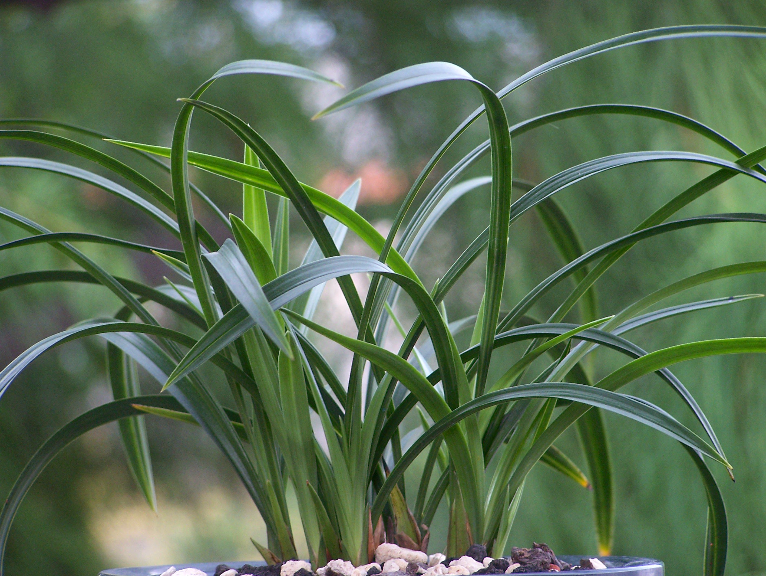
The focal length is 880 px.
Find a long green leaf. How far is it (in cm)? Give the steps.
Location: (553, 391)
Opposite edges: (403, 455), (703, 440)
Size in the image = √((703 − 403)² + (455 − 440)²) = 300 px
Real size ≈ 9.4 cm
Distance = focal length × real size / size in the image = 880 × 9.4 / 300 = 27.6 cm
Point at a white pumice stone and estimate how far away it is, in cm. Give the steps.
Location: (399, 554)
Opposite edges: (375, 551), (427, 558)
Size in the image = √((427 − 375)² + (558 − 551)²) = 52 px
Real size ≈ 1.8 cm
Distance = focal length × real size / size in the image = 880 × 1.8 / 52 = 30.5 cm
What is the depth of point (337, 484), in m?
0.30
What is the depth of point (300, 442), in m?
0.30
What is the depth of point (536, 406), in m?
0.31
